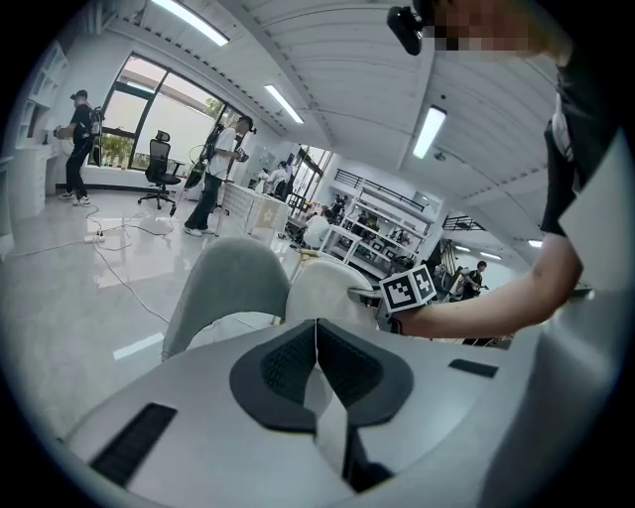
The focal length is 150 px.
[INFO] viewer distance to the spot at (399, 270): 269 centimetres
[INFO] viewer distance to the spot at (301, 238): 331 centimetres
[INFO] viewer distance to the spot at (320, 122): 275 centimetres
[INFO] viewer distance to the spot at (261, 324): 102 centimetres
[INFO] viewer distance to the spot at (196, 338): 68 centimetres
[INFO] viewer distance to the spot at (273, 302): 53 centimetres
